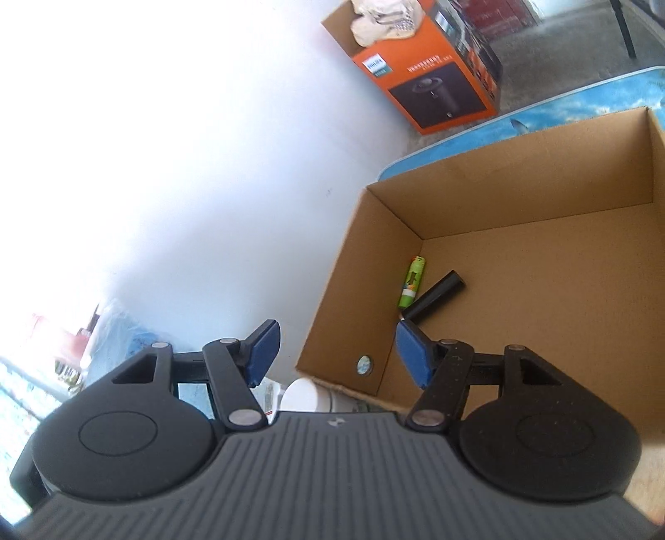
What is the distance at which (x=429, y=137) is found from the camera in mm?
1380

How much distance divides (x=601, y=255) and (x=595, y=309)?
0.057m

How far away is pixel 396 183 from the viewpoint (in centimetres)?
34.4

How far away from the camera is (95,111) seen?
0.629 m

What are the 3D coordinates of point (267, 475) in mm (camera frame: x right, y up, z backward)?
(-11, -35, -39)

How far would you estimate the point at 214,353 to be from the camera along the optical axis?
0.086 metres

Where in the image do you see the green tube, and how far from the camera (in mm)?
[412,280], 381 mm

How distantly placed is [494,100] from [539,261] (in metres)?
1.148

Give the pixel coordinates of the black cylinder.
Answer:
(434, 294)

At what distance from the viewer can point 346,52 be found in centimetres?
113.4

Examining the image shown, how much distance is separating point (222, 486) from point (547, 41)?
1827 mm

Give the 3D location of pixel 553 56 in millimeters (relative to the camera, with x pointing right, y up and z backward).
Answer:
(1007, 922, -950)

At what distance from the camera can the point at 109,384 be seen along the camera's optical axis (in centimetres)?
5.6

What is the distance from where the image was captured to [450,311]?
1.106ft

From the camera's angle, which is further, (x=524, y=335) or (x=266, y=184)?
(x=266, y=184)

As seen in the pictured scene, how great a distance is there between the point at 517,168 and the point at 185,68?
101.5cm

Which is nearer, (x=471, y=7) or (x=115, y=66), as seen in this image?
(x=115, y=66)

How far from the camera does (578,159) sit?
8.30 inches

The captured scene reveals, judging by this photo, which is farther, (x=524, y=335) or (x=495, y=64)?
(x=495, y=64)
